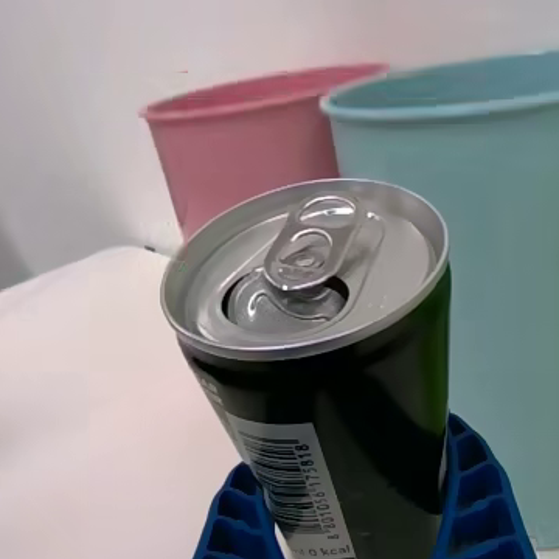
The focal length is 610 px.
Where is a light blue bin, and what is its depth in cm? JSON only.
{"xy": [533, 286], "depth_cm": 24.0}
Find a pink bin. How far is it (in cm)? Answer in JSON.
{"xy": [239, 157], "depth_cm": 33.0}
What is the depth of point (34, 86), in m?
0.846
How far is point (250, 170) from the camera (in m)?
0.333
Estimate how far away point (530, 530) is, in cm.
29.7
